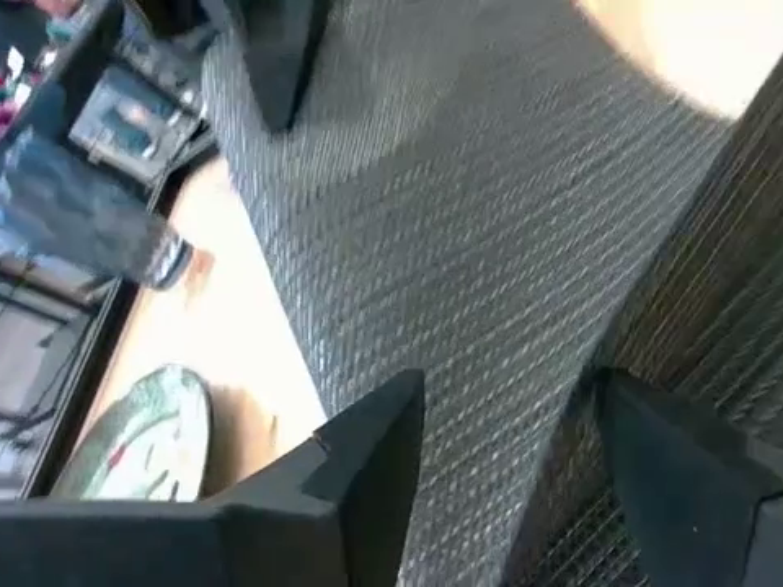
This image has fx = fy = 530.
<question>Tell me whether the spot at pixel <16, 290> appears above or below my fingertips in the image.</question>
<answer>The spot at pixel <16, 290> appears above the fingertips in the image.</answer>
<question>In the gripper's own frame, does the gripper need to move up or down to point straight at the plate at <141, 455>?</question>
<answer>Go down.</answer>
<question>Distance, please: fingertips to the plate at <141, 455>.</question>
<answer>I estimate 37.9 centimeters.</answer>
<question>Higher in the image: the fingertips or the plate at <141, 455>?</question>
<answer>The fingertips are higher in the image.</answer>
